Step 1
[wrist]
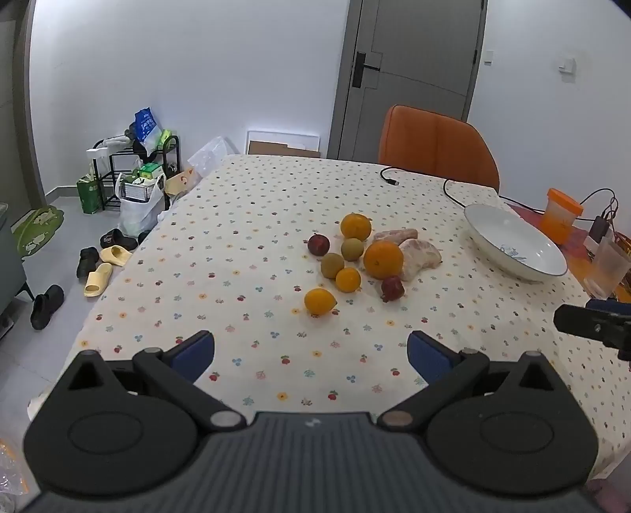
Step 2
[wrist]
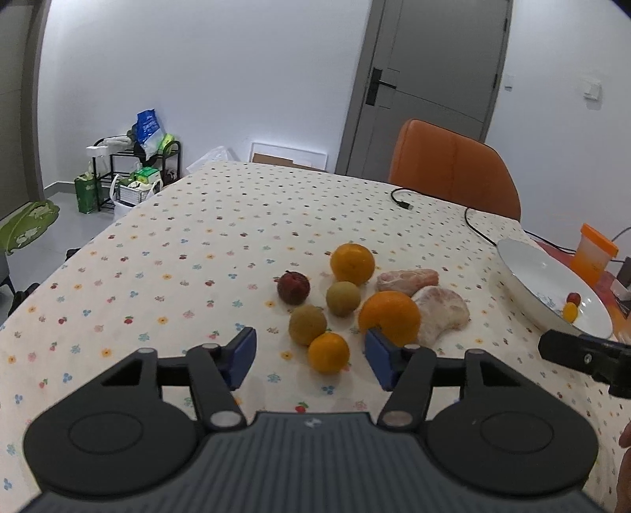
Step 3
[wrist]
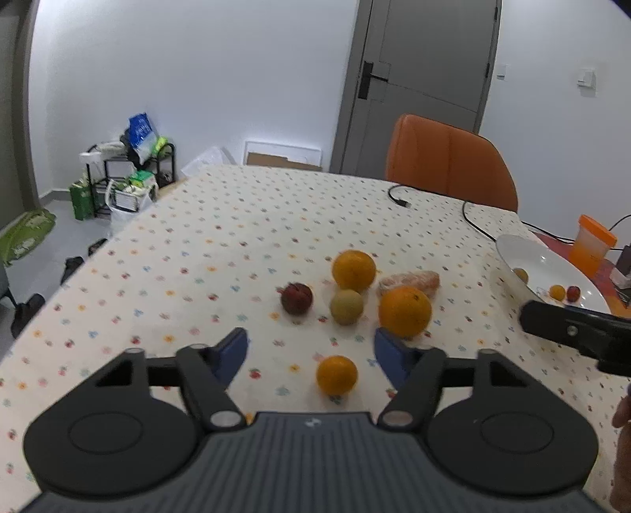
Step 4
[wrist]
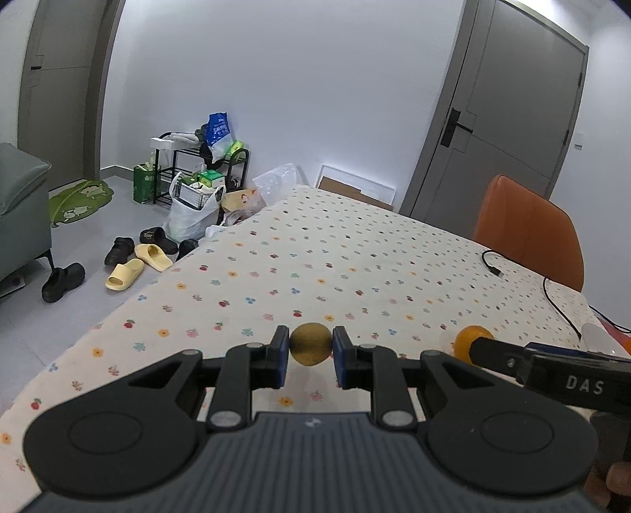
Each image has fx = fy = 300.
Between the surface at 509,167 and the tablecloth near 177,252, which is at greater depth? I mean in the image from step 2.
surface at 509,167
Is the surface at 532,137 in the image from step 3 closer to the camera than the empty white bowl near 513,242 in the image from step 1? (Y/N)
N
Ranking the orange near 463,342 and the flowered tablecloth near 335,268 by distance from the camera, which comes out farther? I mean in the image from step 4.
flowered tablecloth
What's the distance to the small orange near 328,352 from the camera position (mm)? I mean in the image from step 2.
168
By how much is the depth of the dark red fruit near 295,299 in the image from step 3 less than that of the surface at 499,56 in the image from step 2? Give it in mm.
987
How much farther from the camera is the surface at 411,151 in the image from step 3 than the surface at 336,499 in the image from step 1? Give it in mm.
596
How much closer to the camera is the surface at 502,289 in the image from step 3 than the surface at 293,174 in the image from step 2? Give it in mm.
219
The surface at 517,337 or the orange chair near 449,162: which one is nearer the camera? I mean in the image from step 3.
surface at 517,337
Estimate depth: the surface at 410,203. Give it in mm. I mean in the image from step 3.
478
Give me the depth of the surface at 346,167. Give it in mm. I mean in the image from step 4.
1670
